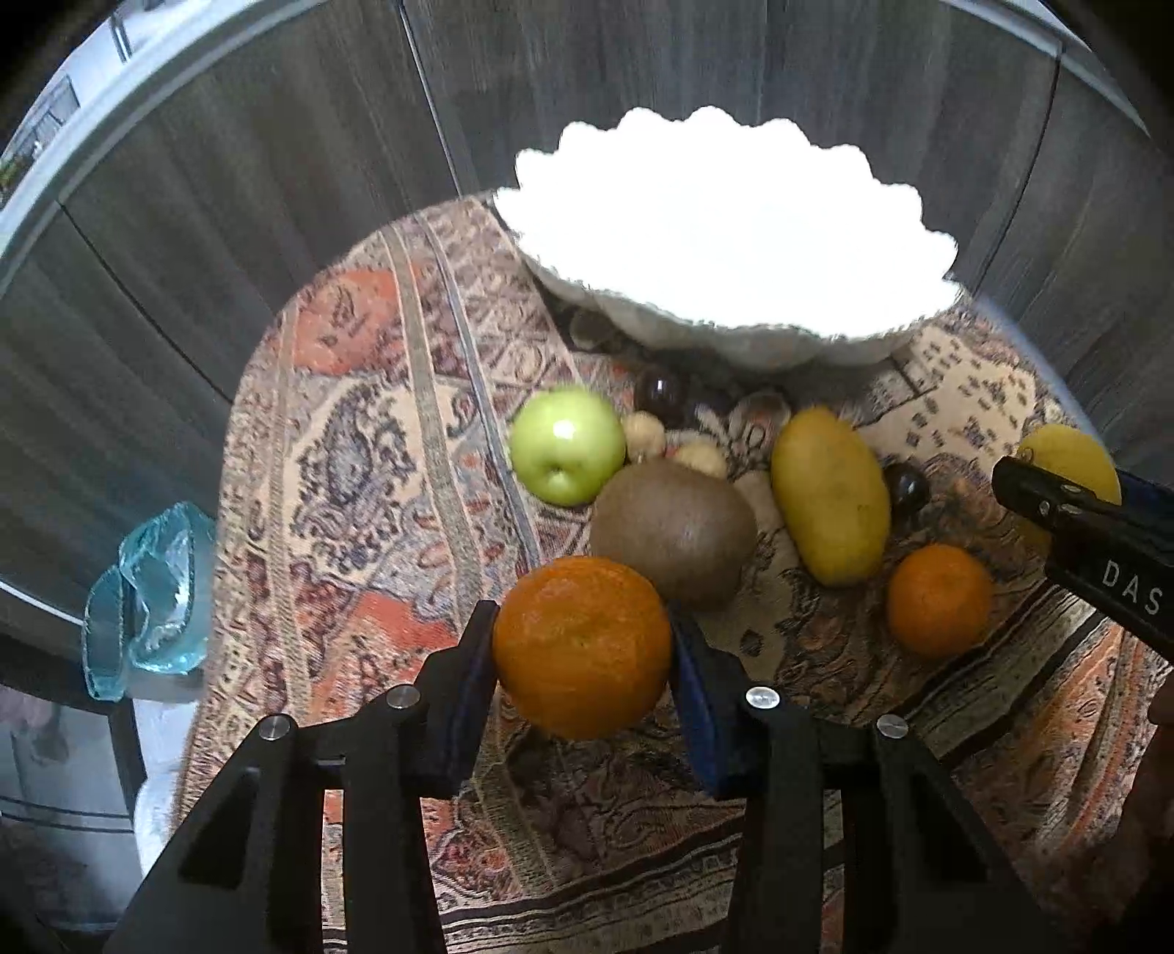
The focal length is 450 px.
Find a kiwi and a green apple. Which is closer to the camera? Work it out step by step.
Kiwi: pixel (682, 528), depth ≈ 14.5 cm
Green apple: pixel (569, 445), depth ≈ 17.2 cm
Depths: 14.5 < 17.2
Closer to the camera: kiwi
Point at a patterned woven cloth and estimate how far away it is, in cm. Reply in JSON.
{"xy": [373, 505], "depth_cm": 21.0}
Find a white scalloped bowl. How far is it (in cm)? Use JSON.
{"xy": [760, 246], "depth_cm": 26.3}
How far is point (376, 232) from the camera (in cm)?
33.8
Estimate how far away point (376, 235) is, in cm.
33.4
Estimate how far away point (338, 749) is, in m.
0.064
